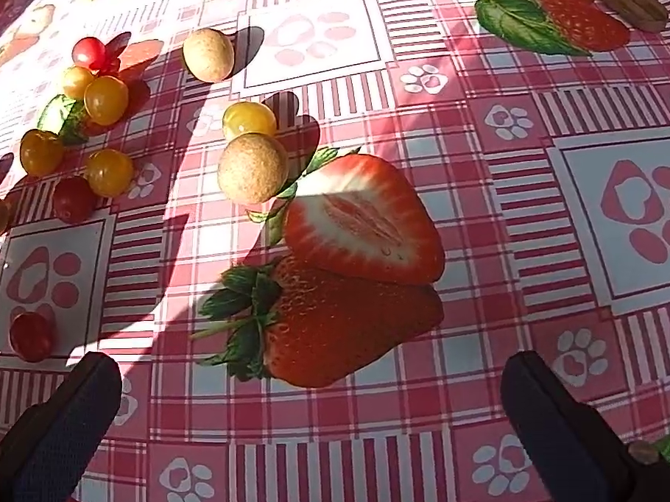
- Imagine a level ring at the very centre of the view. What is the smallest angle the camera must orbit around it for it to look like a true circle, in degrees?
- 27 degrees
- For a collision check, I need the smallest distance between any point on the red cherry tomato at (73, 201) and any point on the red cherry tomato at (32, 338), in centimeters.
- 4.4 centimeters
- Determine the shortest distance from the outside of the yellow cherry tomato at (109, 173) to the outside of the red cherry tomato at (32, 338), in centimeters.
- 5.7 centimeters
